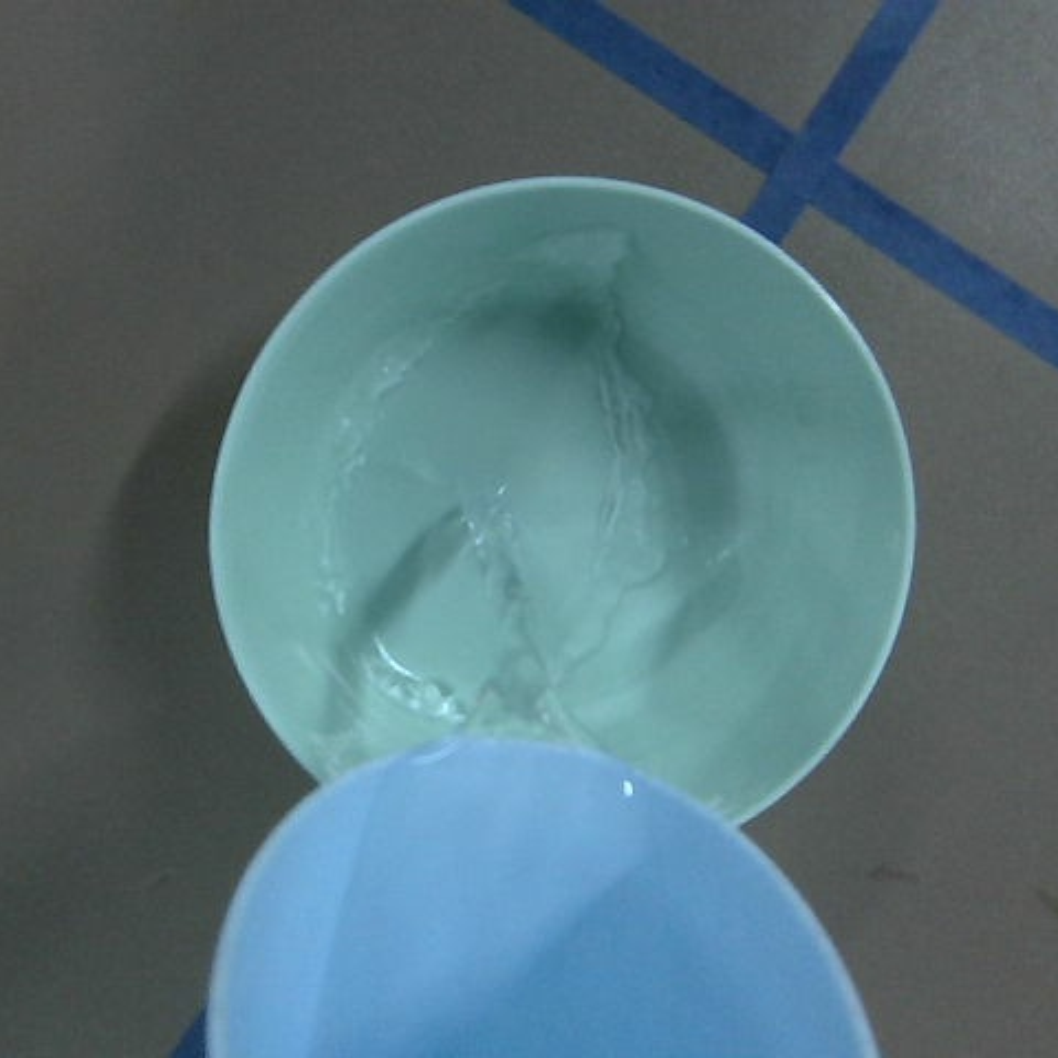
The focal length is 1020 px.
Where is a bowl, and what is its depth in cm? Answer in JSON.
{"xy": [565, 468], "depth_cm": 21.3}
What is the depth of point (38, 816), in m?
0.228
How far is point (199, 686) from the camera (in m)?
0.224
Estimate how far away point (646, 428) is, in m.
0.211
